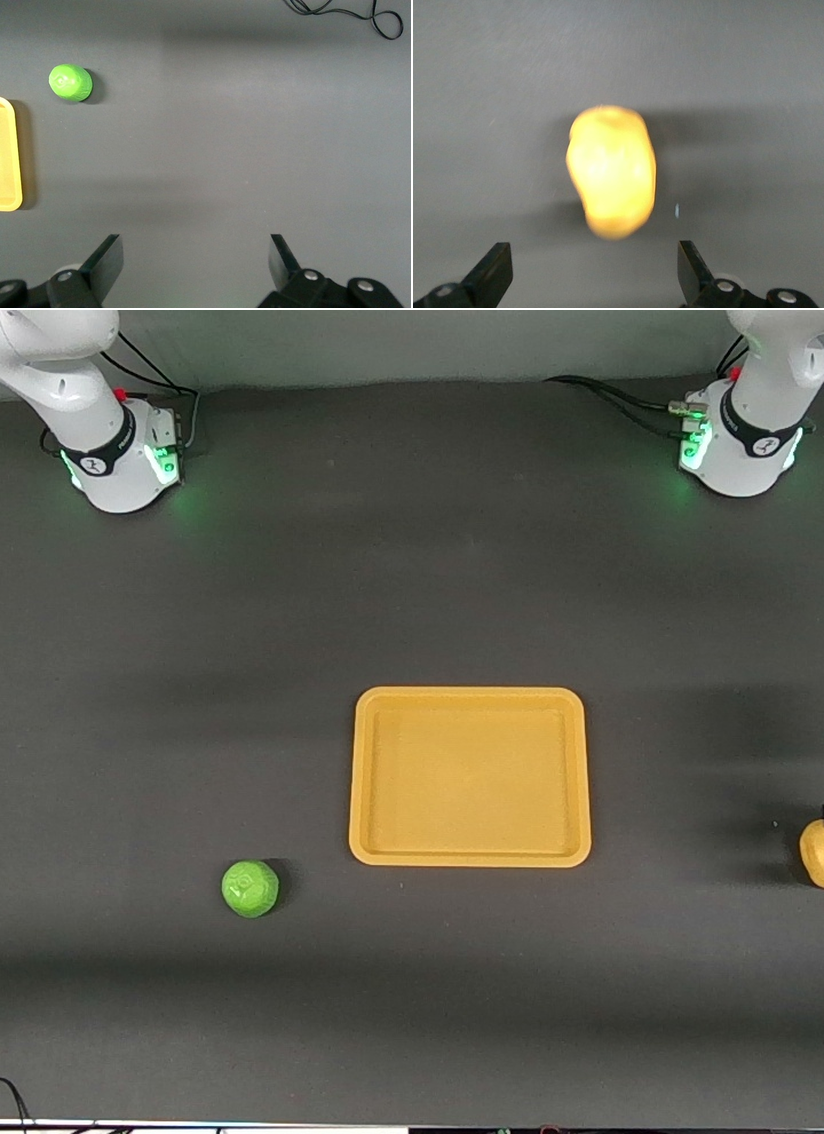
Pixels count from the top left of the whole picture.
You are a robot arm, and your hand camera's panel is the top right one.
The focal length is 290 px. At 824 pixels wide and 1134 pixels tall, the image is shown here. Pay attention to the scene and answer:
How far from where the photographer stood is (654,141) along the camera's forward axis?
0.235m

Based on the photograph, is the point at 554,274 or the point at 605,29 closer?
the point at 605,29

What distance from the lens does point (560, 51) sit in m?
0.216

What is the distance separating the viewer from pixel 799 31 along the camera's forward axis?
0.217m

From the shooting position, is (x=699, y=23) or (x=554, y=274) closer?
(x=699, y=23)

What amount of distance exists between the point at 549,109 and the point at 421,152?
0.115 metres

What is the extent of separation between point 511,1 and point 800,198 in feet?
0.940

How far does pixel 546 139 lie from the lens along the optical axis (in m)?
0.232

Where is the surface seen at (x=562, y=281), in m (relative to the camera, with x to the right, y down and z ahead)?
(-0.053, 0.119, 0.264)

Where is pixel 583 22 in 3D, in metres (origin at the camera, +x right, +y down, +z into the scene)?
(-0.026, -0.099, 0.212)

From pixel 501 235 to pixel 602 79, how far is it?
0.535ft

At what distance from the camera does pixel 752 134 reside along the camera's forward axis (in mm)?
235

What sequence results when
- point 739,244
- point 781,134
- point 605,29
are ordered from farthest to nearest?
1. point 739,244
2. point 781,134
3. point 605,29

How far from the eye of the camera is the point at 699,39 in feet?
0.712

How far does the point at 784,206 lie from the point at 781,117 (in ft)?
0.260

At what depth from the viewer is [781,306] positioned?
0.094 metres

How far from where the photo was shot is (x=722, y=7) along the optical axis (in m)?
0.212
